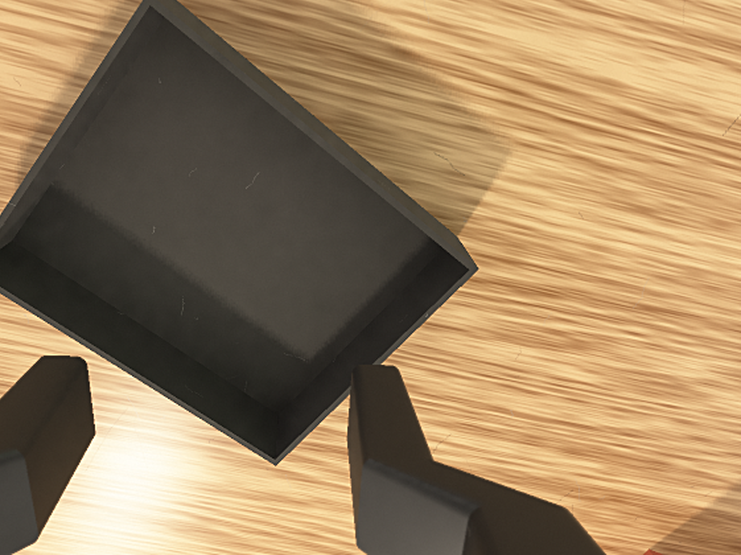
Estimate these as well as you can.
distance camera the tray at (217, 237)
18.7 centimeters

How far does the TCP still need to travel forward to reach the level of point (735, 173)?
8.6 centimeters

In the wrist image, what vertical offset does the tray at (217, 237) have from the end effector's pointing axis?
0.5 centimeters up

